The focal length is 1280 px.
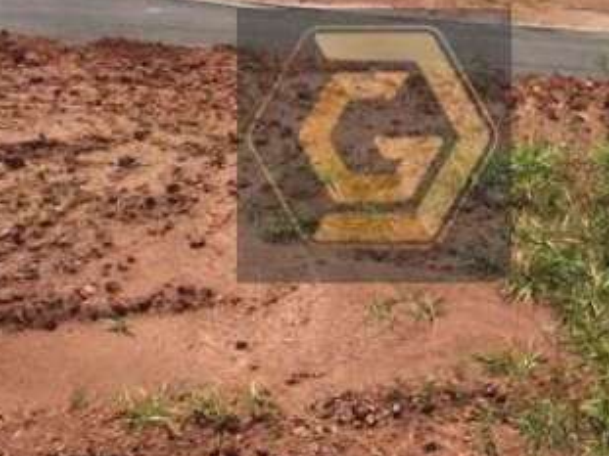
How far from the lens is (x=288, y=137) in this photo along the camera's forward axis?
7.97 m

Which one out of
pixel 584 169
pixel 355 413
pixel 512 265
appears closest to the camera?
pixel 355 413

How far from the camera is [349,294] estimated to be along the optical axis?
6.00 m

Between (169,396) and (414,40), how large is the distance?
7493 mm

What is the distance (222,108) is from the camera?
8.84 meters

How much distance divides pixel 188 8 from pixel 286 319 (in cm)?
827

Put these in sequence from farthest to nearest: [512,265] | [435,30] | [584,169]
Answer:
[435,30] > [584,169] > [512,265]

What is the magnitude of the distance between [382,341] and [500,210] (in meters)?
1.55

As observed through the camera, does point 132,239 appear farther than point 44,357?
Yes

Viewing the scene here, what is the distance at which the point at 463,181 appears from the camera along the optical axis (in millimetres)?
7162

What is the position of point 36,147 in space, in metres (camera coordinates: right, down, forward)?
(-1.62, -0.49, 7.89)

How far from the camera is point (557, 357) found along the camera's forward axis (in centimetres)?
541

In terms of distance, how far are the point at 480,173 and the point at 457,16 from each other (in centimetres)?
713

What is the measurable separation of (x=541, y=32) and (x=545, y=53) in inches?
46.0

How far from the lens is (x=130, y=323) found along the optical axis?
5.81 m

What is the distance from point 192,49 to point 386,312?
560 centimetres

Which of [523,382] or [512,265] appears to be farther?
[512,265]

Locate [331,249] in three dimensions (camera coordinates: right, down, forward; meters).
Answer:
(0.14, 0.11, 6.44)

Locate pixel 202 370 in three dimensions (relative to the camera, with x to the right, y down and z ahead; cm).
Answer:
(-42, 59, 543)

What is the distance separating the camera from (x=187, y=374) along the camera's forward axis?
5391 millimetres

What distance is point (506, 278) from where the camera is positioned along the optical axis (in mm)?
6069

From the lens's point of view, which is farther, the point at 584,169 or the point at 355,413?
the point at 584,169

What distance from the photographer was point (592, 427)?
15.9 ft
